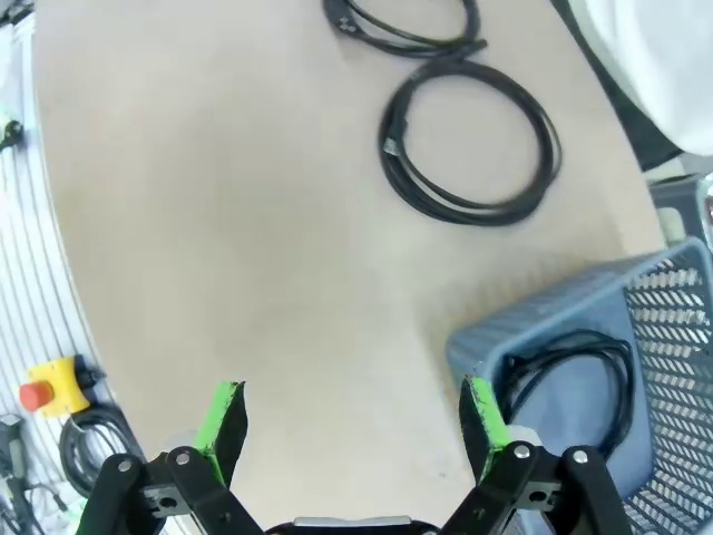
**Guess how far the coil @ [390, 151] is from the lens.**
0.335 meters

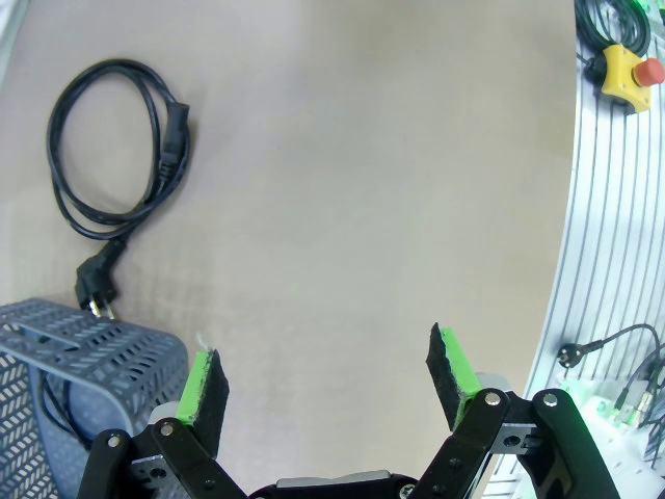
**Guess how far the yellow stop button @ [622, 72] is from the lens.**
0.353 meters

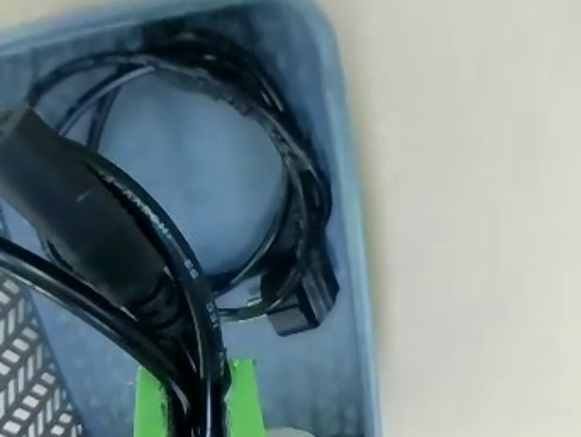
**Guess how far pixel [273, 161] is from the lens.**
0.314 meters

